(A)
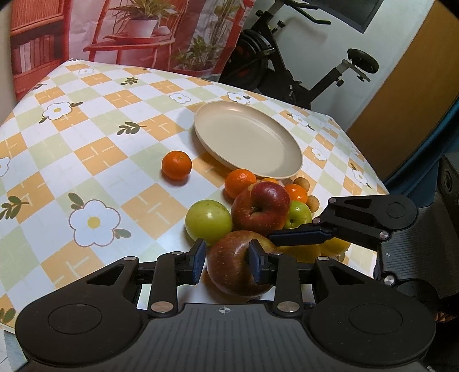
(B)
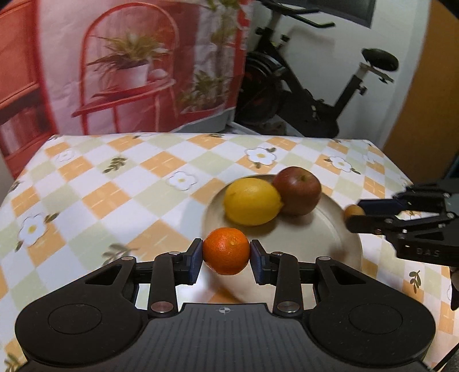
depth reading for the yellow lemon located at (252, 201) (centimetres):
22.9
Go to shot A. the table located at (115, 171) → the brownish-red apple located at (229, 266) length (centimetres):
18.0
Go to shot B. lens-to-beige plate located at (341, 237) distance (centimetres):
24.9
